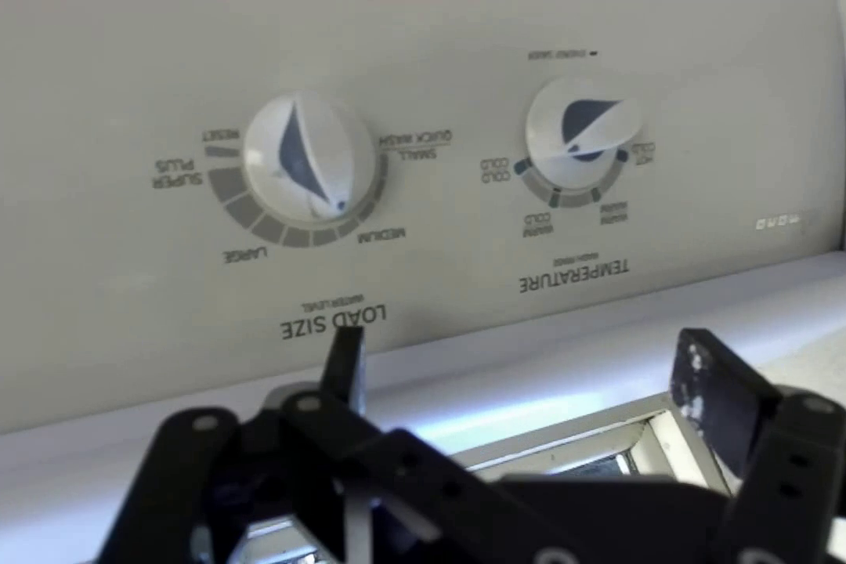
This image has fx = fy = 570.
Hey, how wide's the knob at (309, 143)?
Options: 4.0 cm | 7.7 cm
4.0 cm
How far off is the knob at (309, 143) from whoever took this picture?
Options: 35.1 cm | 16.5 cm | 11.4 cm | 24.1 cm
16.5 cm
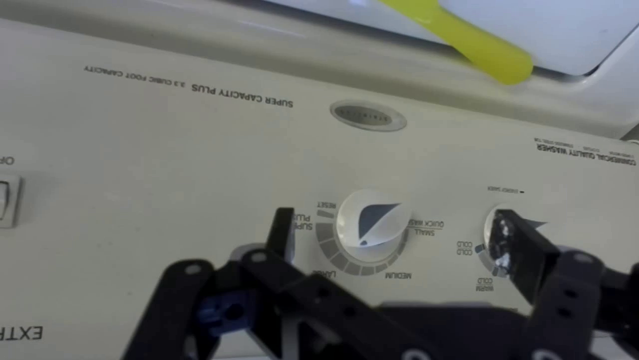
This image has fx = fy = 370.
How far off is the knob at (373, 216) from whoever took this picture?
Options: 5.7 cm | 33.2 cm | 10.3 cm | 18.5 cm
18.5 cm
